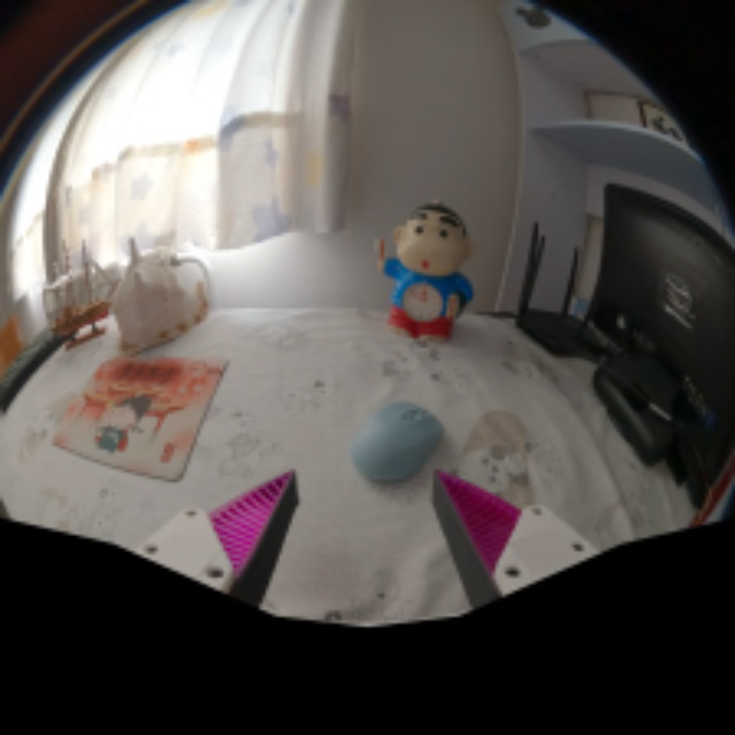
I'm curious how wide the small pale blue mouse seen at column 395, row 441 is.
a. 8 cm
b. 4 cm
a
